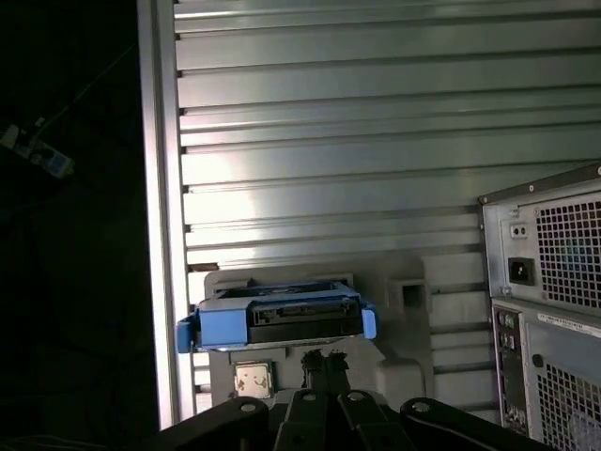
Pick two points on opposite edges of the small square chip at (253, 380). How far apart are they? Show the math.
Physical span ~ 3.4 cm
Endpoints: (235, 380), (271, 380)
Span in the image = 271 - 235 = 36 px
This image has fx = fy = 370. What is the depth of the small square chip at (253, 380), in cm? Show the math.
Depth = focal length * physical span / span in the image = 370 * 3.4 / 36 = 34.9 cm
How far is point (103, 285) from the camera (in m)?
1.164
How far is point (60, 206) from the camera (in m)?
1.171
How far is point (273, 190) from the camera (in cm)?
37.5
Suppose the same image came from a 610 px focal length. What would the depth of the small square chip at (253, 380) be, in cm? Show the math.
Depth = focal length * physical span / span in the image = 610 * 3.4 / 36 = 57.6 cm
